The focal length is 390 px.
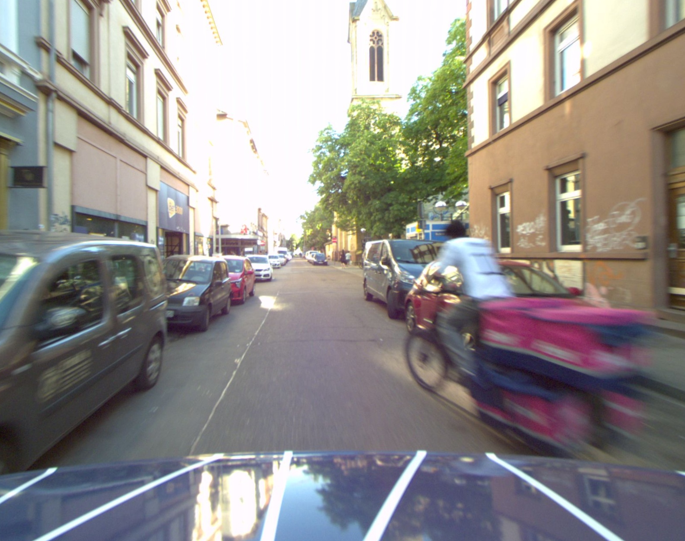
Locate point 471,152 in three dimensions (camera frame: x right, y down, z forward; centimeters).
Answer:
(444, -425, 1484)

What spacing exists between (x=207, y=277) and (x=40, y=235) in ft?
11.8

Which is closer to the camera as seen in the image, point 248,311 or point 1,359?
point 1,359

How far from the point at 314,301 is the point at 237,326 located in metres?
4.55

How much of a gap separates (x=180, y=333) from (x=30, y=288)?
16.9 feet

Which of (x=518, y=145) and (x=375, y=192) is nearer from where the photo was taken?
(x=518, y=145)

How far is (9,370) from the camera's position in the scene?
2.10 meters

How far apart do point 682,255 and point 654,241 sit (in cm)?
43

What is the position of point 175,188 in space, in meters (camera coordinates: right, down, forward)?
(-7.44, -3.60, 16.29)

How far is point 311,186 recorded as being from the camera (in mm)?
28934

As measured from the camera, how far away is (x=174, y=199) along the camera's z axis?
16139 millimetres

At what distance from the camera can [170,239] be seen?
694 inches

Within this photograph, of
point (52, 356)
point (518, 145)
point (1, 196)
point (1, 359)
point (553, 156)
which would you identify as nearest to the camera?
point (1, 359)

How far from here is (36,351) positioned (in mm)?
2230

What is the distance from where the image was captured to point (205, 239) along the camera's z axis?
22.1 metres

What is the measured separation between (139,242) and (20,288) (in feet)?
37.5

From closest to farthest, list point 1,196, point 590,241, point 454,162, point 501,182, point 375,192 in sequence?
1. point 1,196
2. point 590,241
3. point 501,182
4. point 454,162
5. point 375,192

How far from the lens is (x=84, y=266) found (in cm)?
311

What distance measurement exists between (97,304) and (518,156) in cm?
1184

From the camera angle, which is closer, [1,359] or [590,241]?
[1,359]

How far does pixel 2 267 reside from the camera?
2.51m

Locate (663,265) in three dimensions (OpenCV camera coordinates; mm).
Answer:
(5508, -121, 7823)

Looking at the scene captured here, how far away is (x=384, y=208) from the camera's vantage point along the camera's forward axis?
2536 centimetres
